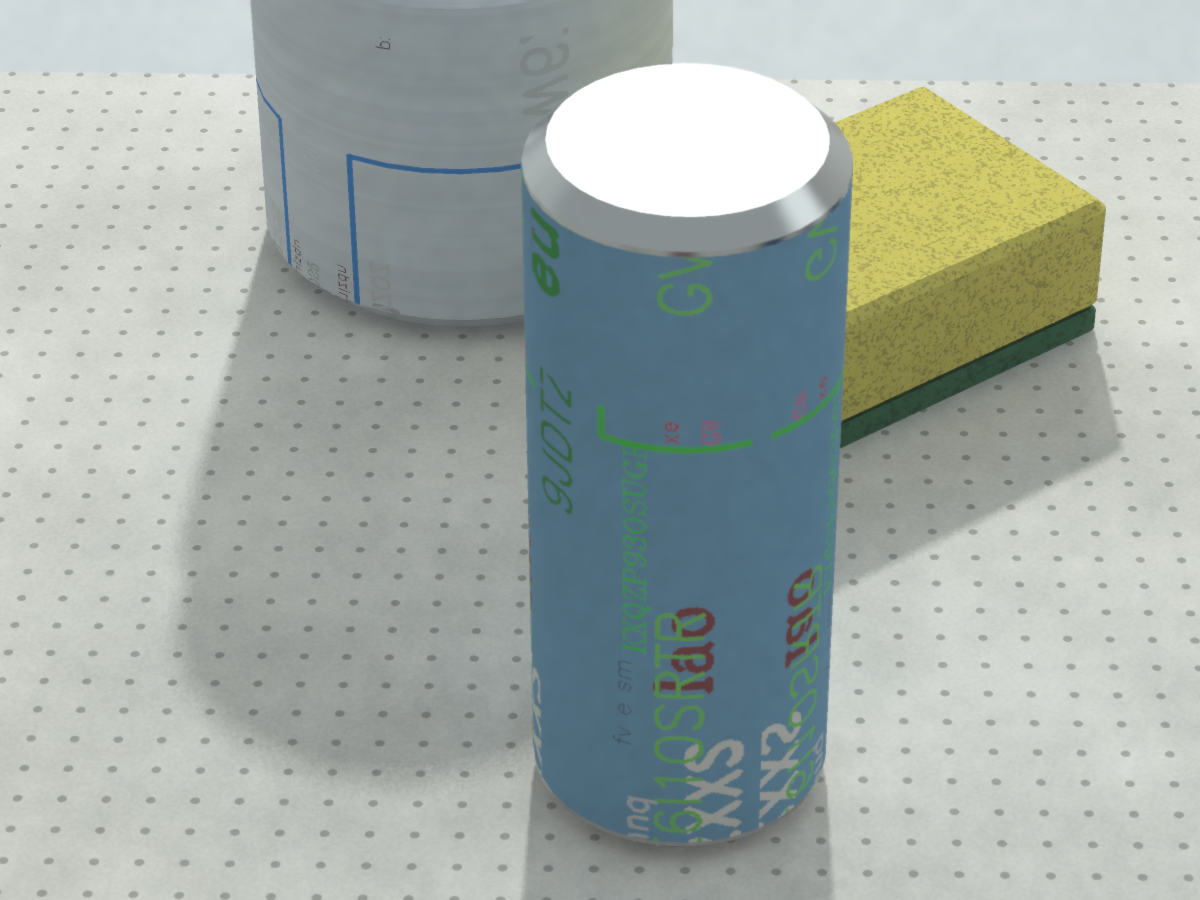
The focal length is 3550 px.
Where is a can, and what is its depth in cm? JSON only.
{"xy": [683, 446], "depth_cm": 56.9}
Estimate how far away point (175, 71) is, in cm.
206.0
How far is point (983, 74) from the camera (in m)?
2.054
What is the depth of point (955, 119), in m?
0.758
